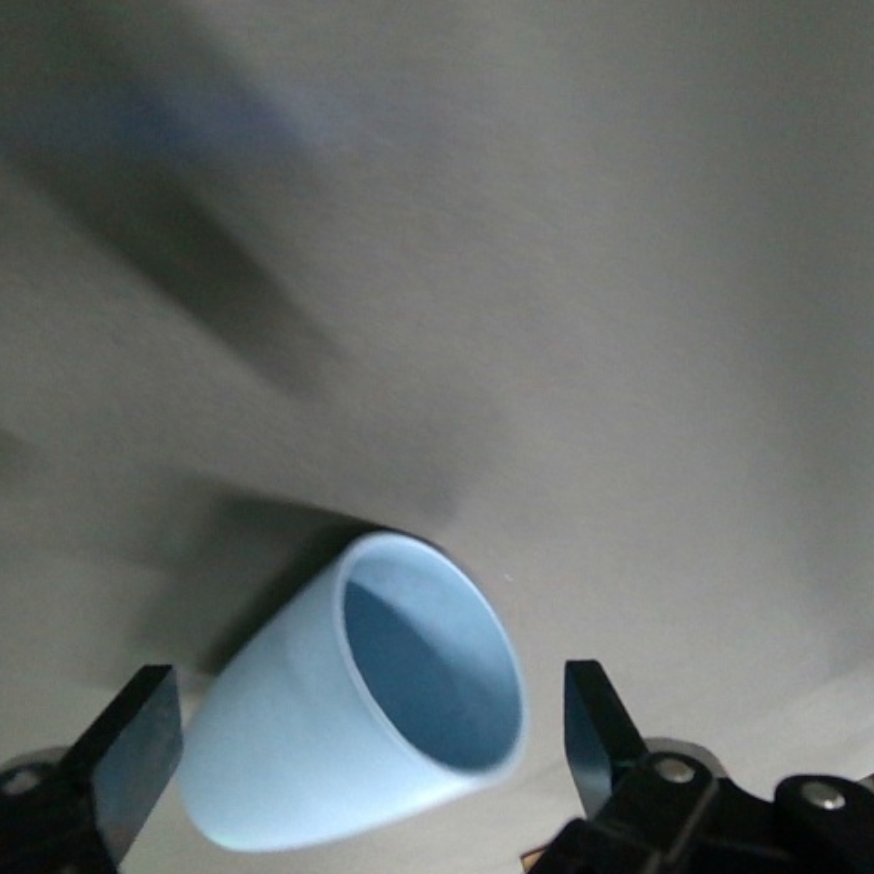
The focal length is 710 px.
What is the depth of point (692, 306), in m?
0.197
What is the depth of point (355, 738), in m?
0.183
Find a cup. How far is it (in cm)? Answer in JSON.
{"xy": [370, 705], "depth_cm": 17.8}
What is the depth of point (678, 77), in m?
0.146
